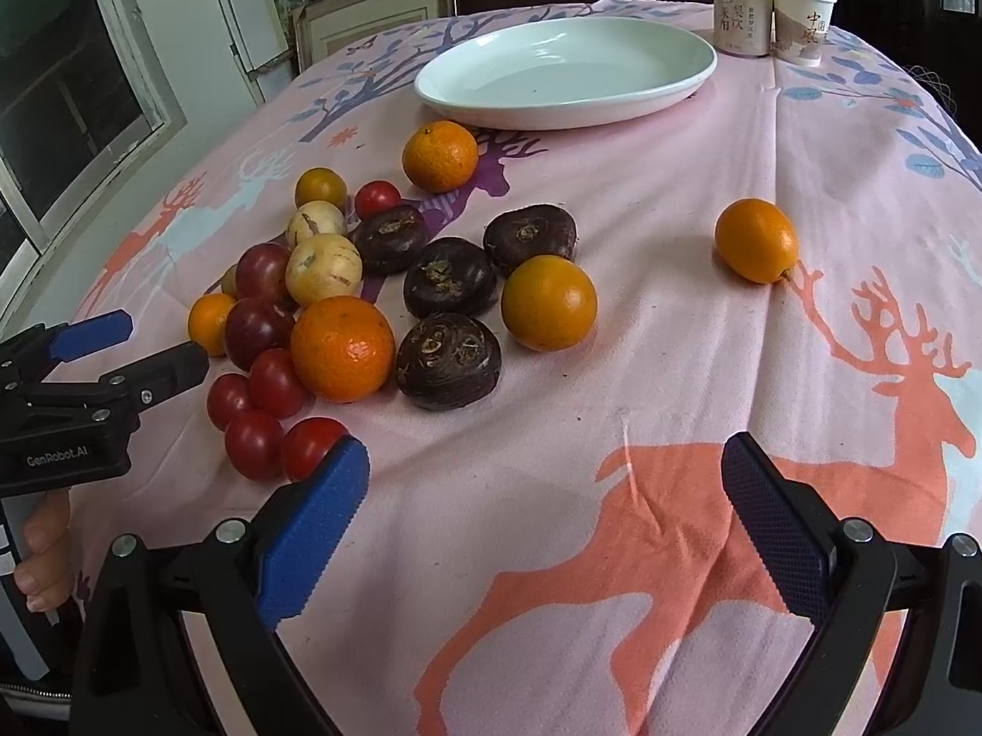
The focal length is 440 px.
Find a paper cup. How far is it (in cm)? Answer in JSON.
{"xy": [801, 8], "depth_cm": 30.6}
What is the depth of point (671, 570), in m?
0.117
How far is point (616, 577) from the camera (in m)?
0.118
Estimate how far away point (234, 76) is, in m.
1.038
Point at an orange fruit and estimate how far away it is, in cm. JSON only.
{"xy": [342, 347], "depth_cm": 15.7}
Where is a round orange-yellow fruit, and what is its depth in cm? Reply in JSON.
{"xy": [550, 296], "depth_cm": 16.3}
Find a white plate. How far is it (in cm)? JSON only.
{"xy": [570, 73], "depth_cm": 36.0}
